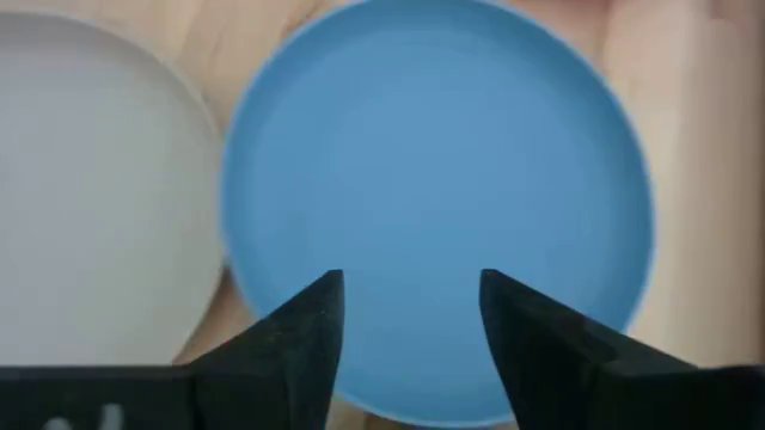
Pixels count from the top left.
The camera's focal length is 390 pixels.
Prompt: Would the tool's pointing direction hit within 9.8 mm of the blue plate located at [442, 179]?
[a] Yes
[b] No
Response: b

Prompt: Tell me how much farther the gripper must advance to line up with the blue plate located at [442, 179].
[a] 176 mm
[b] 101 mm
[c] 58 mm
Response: b

